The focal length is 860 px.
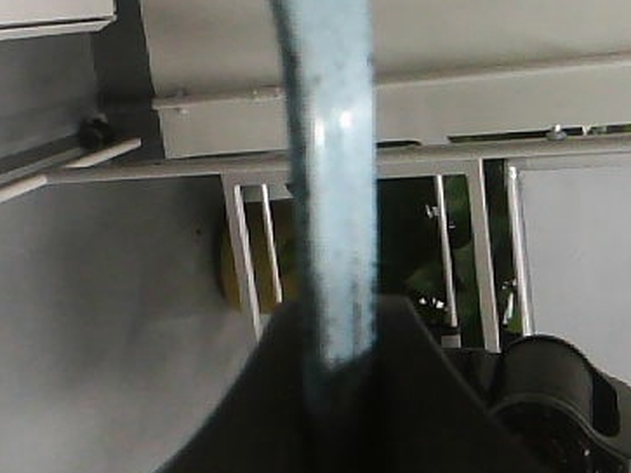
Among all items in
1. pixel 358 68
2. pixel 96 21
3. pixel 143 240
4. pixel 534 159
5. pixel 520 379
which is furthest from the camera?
pixel 143 240

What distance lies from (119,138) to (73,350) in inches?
15.68

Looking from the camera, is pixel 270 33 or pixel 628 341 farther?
pixel 270 33

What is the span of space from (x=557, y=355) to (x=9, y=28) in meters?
0.926

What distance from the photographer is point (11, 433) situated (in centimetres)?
142.8

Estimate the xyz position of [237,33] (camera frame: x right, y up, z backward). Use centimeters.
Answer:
(-14.5, 37.2, -154.4)

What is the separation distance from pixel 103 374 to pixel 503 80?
91.7 cm

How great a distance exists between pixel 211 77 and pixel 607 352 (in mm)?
849

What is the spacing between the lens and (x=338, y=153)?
8.5 cm

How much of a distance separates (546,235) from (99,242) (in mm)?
870

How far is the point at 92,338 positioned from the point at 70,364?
76 mm

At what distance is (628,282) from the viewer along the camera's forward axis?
1.139m

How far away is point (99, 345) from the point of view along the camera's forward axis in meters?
1.649

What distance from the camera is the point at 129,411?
1.749 metres

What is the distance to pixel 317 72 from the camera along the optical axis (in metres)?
0.081

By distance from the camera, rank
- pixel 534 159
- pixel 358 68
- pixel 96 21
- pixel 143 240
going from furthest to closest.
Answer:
1. pixel 143 240
2. pixel 96 21
3. pixel 534 159
4. pixel 358 68

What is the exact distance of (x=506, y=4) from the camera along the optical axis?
137.3cm

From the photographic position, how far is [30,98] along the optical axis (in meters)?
1.445

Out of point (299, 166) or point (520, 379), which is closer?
point (299, 166)

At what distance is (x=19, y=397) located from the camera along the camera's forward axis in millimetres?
1444

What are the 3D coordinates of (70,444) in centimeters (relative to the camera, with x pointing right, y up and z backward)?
(-43.0, -36.1, -157.4)

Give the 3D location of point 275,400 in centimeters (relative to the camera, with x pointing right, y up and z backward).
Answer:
(-0.4, -1.7, -9.1)

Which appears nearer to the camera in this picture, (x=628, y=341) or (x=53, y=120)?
(x=628, y=341)
